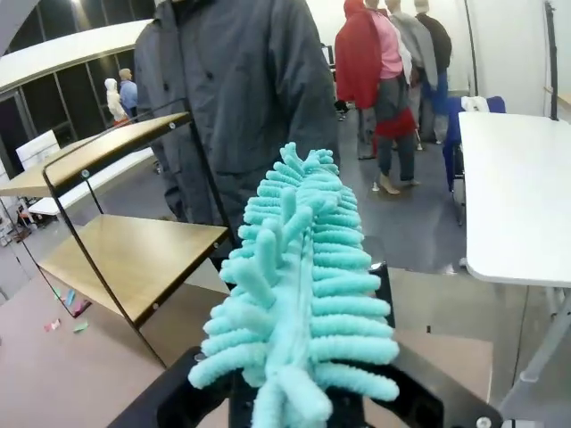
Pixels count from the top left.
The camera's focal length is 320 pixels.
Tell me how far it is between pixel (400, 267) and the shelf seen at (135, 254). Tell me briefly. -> About 5.1 feet apart.
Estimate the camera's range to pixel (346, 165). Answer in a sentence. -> It's 10.2 feet away.
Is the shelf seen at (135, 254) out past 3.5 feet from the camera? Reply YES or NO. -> NO
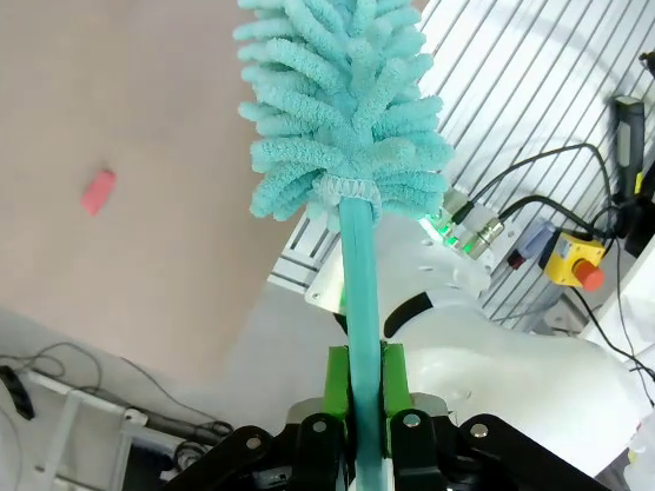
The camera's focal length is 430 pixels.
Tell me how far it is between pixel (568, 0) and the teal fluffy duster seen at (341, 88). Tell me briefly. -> About 1.7 feet apart.
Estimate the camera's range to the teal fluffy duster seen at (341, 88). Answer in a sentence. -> It's 0.4 feet away.
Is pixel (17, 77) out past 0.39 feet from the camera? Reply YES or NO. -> YES
